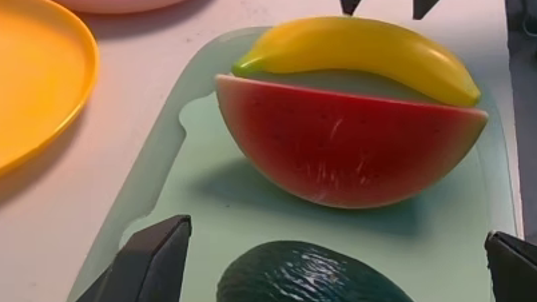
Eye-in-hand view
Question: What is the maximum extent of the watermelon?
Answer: 102 millimeters.

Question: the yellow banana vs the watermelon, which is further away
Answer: The yellow banana.

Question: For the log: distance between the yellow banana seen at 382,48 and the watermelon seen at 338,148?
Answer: 153 millimeters.

